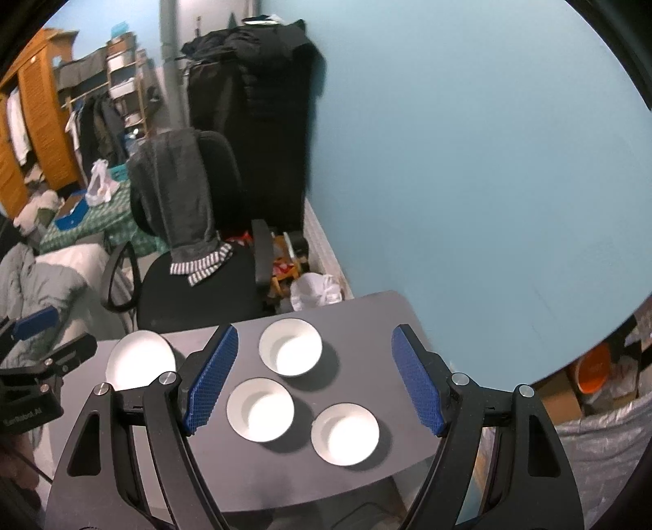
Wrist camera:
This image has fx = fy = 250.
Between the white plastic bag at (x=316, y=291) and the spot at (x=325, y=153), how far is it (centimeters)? Looks like 51.8 centimeters.
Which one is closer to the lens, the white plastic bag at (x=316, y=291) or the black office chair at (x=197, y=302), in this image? The black office chair, by the look of it.
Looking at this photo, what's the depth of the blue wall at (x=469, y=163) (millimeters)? 304 millimeters.
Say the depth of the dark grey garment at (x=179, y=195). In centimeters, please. About 75.6 centimeters from the camera.
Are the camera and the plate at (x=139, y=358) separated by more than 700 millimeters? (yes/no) No
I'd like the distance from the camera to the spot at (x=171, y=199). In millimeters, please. Looks like 753 millimeters.
